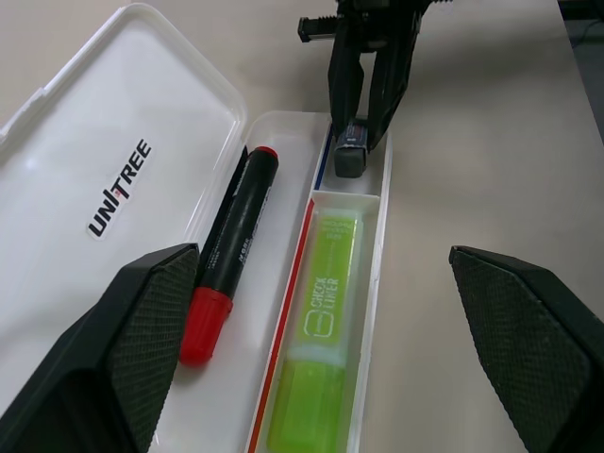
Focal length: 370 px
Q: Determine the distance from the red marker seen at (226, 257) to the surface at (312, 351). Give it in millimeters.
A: About 54 millimeters apart.
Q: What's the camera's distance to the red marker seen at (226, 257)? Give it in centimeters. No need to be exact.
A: The depth is 16 centimeters.
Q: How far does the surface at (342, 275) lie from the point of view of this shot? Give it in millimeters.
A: The camera is 162 millimeters from the surface at (342, 275).
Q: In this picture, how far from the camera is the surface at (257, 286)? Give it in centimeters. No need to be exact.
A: 18 centimeters or so.
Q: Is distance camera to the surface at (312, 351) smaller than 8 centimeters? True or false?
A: false
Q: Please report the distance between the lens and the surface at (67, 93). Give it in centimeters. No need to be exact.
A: Approximately 15 centimeters.
